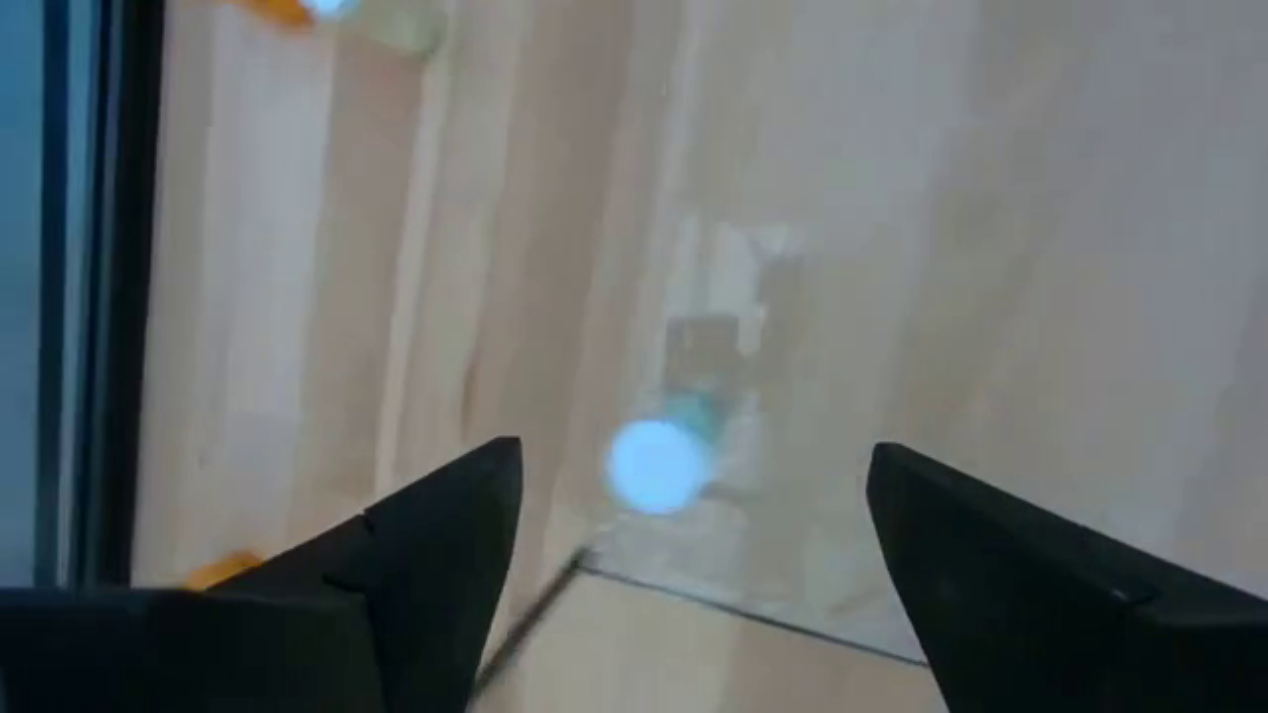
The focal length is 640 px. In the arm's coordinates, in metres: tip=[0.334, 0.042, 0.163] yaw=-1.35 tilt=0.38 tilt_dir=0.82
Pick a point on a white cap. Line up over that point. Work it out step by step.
White cap: at (658, 454)
Where the gripper would land: (745, 402)
Gap right in the picture ≈ -0.019 m
Gap up in the picture ≈ -0.009 m
Picture right, in the arm's axes = (cos(yaw), sin(yaw)) = (cos(-1.35), sin(-1.35)) = (0.219, -0.976)
Picture up, in the arm's axes = (-sin(yaw), cos(yaw)) = (0.976, 0.219)
Move = gap right · picture right + gap up · picture up = -0.019 · (0.219, -0.976) + (-0.009) · (0.976, 0.219) = (-0.013, 0.017) m
Goal = tip + move = (0.334, 0.042) + (-0.013, 0.017) = (0.321, 0.059) m
Length of the move = √((-0.013)² + 0.017²) = 0.021 m
Already lined up (within 0.02 m)? 0.021 ≥ 0.02, so no
